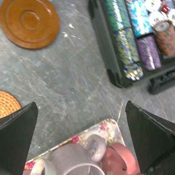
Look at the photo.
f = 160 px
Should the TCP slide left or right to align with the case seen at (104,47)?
Right.
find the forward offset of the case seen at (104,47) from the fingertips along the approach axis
199 millimetres.
